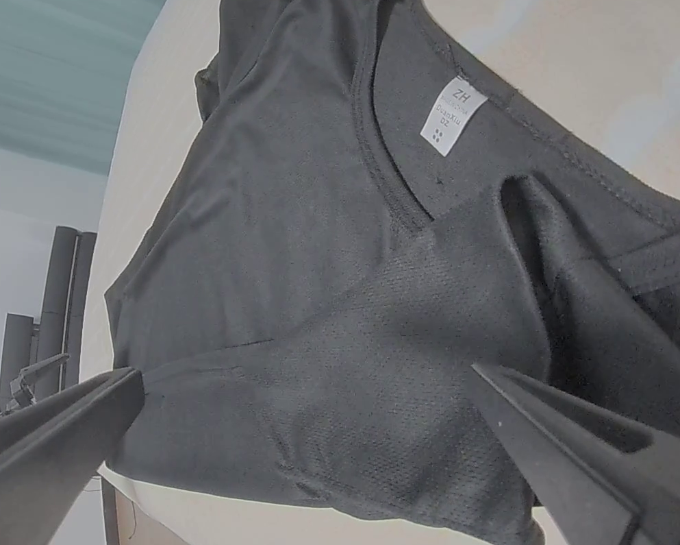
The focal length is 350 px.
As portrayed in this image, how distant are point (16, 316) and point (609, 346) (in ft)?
8.251

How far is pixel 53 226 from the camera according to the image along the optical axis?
1901mm

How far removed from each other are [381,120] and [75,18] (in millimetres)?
1861

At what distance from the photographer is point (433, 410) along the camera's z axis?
0.387 ft

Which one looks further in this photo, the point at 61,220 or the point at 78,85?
the point at 61,220

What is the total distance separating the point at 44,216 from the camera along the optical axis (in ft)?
6.031

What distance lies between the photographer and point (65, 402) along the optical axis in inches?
2.49

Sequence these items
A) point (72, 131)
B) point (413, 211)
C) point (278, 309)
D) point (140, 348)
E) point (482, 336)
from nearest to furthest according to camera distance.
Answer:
point (482, 336) < point (413, 211) < point (278, 309) < point (140, 348) < point (72, 131)

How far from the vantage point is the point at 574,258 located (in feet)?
0.338

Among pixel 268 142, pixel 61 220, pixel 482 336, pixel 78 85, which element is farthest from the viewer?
pixel 61 220

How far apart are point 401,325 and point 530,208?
0.061 m

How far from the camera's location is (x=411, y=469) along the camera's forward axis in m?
0.118

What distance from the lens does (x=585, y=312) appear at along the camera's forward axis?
0.099 m

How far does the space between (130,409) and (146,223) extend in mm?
468

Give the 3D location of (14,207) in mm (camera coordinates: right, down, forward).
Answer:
(-2083, -320, 1687)

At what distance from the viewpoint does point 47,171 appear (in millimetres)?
1868

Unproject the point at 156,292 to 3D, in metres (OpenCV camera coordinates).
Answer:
(-0.213, 0.029, 0.386)

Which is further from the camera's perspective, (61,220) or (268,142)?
(61,220)

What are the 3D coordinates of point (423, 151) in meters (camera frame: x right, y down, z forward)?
(0.038, -0.052, 0.151)

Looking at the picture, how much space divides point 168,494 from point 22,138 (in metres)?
2.491

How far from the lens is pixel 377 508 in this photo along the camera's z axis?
122mm

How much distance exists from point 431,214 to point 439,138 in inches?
1.33

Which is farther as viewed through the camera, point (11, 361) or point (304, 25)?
point (11, 361)
